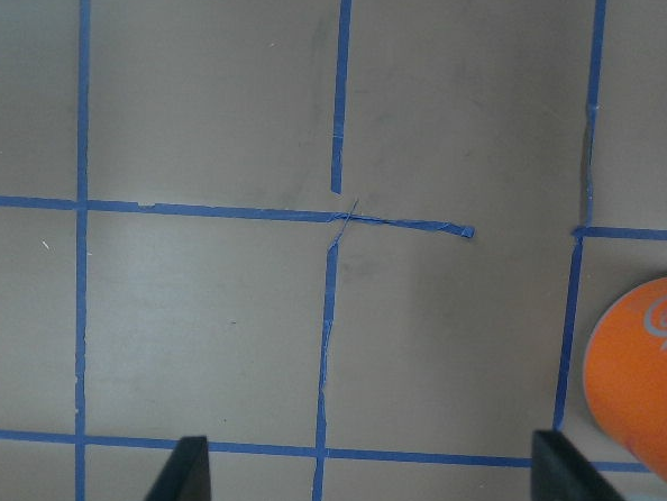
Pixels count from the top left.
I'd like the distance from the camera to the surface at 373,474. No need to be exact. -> 53 centimetres
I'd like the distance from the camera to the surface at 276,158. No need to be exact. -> 50 centimetres
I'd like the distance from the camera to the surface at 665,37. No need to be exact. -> 49 centimetres
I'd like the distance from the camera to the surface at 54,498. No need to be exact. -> 53 centimetres
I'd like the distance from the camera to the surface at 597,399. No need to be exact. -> 49 centimetres
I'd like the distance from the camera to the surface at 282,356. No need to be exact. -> 52 centimetres
